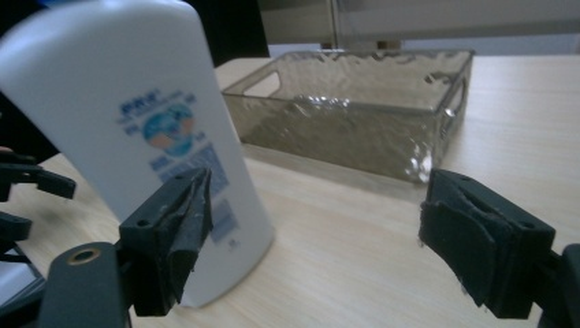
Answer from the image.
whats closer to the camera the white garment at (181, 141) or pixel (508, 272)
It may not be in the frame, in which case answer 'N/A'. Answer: N/A
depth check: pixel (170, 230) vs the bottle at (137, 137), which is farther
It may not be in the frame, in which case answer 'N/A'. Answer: The bottle at (137, 137)
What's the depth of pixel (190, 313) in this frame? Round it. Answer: 23 cm
